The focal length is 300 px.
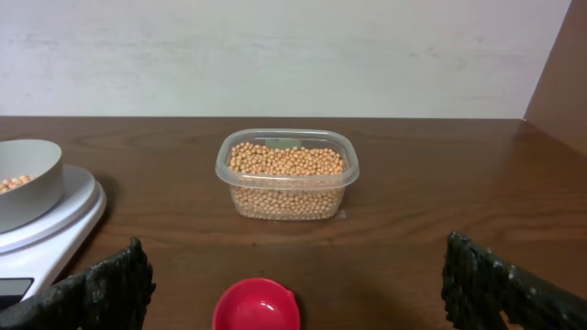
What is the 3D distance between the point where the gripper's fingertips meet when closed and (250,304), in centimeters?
16.6

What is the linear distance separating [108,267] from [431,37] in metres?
0.63

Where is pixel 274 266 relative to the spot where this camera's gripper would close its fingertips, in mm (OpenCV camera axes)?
(-16, 68, 201)

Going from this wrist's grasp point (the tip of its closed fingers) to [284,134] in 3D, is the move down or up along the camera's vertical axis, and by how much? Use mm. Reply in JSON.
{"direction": "up", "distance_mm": 74}

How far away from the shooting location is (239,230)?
13.25 inches

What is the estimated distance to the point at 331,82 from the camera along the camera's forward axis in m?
0.59

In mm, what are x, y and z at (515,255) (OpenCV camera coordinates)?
(239, 98, 314)

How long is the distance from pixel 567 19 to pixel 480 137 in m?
0.27

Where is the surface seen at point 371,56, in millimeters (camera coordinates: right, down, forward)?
(155, -204, 565)

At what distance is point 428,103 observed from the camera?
2.041 ft

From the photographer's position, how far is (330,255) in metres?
0.31

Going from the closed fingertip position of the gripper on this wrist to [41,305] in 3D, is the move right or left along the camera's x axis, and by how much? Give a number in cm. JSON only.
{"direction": "left", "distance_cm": 5.1}

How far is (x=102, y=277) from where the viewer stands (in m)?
0.08

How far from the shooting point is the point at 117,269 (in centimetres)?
8.2

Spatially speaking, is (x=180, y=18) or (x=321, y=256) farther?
(x=180, y=18)

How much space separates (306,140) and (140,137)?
0.32m

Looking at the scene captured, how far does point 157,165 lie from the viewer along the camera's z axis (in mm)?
451

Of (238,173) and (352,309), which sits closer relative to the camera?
(352,309)

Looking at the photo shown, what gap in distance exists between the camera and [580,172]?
46.2 centimetres

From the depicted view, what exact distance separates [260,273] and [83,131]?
1.531ft

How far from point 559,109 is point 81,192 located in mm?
807

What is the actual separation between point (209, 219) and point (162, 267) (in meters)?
0.08

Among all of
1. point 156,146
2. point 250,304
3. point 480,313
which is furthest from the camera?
point 156,146

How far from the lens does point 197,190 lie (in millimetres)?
399

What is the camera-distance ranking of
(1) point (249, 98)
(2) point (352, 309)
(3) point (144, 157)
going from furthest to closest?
(1) point (249, 98) → (3) point (144, 157) → (2) point (352, 309)

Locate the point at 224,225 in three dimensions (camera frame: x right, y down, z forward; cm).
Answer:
(-7.7, 7.1, 34.5)

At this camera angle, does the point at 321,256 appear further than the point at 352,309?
Yes
